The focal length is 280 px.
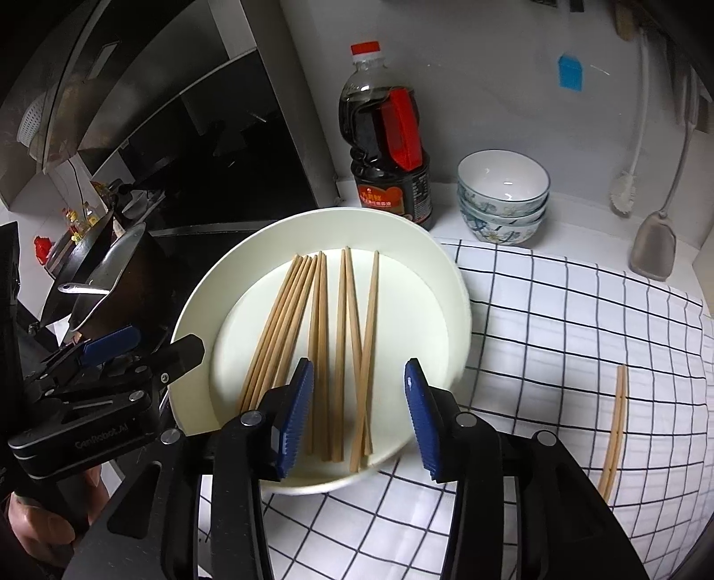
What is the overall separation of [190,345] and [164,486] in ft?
0.33

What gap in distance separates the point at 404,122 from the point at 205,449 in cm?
30.5

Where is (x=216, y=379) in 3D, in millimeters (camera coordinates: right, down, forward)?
(-160, 84, 272)

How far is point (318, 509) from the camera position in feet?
0.64

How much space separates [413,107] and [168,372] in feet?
1.03

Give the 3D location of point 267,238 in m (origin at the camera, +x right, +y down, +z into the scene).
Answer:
(-0.113, -0.082, 0.323)

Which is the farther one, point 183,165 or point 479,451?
point 183,165

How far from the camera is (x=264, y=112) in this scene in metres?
0.28

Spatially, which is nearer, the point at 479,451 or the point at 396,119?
the point at 479,451

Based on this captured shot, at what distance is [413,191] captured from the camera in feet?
1.01

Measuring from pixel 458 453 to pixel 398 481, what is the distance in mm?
172

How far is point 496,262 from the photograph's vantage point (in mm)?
293

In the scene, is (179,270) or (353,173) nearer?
(353,173)

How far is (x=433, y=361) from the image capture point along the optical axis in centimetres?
23.6

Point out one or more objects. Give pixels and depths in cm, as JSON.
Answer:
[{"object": "table", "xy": [558, 312], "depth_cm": 25.0}]

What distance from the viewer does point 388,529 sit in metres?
0.17

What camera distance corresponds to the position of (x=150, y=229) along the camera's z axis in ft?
2.29

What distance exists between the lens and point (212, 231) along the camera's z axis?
529 millimetres
